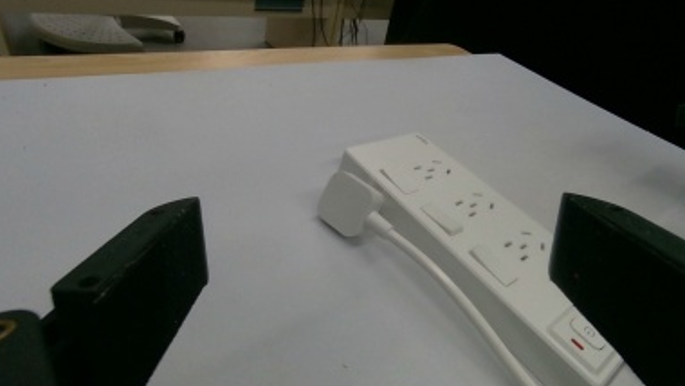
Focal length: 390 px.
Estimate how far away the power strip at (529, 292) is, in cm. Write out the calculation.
True size: about 20.7 cm
Edges: (388, 141), (609, 378)
Apparent size = sqrt((609 - 388)^2 + (378 - 141)^2) = 324 px
Distance = focal length * true size / apparent size = 390 * 20.7 / 324 = 24.9 cm
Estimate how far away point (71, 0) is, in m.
1.11
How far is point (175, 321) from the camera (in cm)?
8.2
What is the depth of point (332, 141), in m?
0.35
